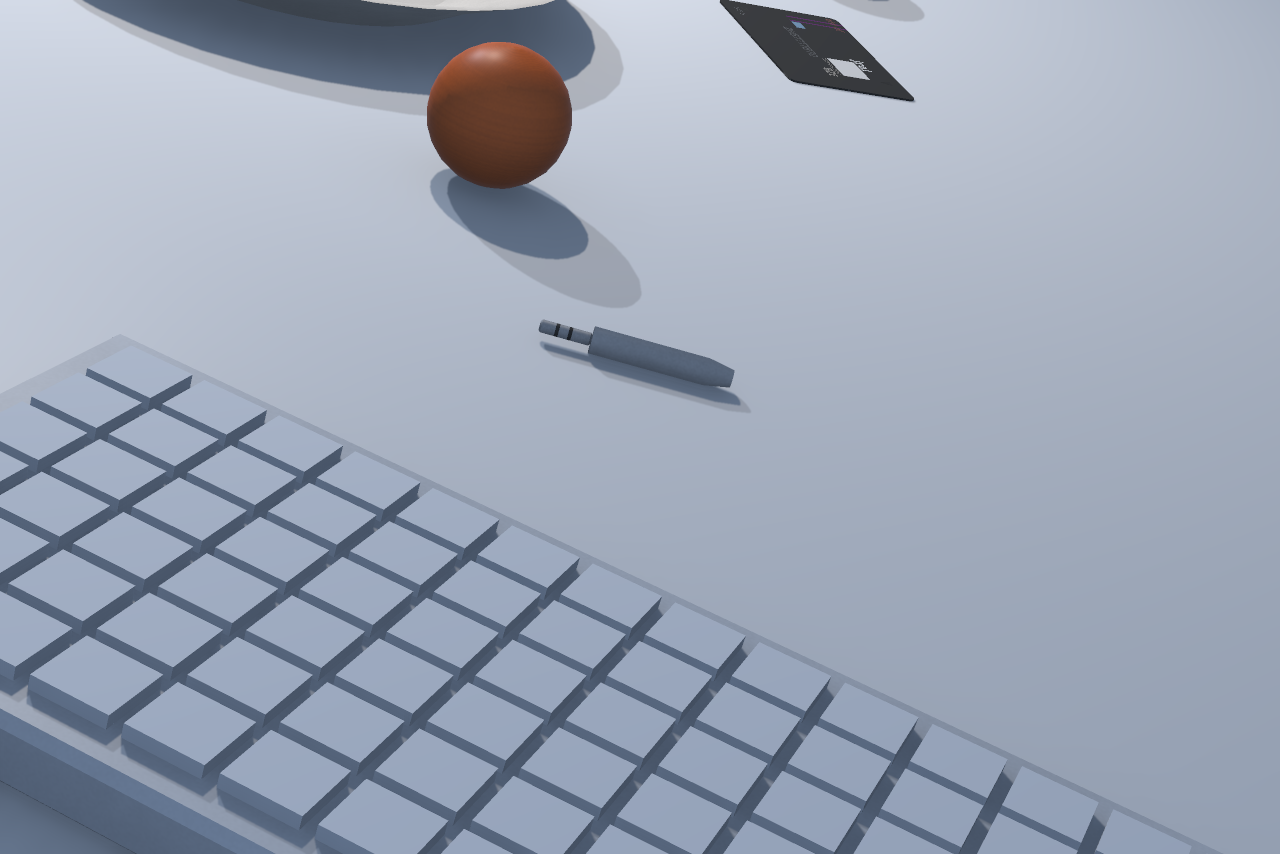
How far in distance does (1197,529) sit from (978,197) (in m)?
0.219

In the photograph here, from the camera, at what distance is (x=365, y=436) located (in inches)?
20.27

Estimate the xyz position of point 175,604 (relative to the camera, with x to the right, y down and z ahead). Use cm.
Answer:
(-8.5, 3.2, 41.0)

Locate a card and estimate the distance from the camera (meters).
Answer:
[815,50], 0.882 meters

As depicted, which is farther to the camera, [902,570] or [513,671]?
[902,570]

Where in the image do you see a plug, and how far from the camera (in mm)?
[645, 354], 582 mm

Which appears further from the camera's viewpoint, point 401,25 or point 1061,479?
point 401,25

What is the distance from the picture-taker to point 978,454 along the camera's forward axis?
0.597 metres

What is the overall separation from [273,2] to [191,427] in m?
0.314

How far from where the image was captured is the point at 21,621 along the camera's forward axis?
38.9cm

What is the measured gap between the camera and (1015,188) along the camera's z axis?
2.633ft

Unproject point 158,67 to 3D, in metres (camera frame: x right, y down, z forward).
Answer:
(-0.146, -0.109, 0.679)

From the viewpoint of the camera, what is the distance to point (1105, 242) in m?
0.778

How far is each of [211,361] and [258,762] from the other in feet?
0.568

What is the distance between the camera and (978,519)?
22.19 inches

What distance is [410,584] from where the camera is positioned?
17.13 inches

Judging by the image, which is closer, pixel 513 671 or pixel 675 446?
pixel 513 671

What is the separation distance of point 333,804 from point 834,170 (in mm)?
436

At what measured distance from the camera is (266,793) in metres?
0.367
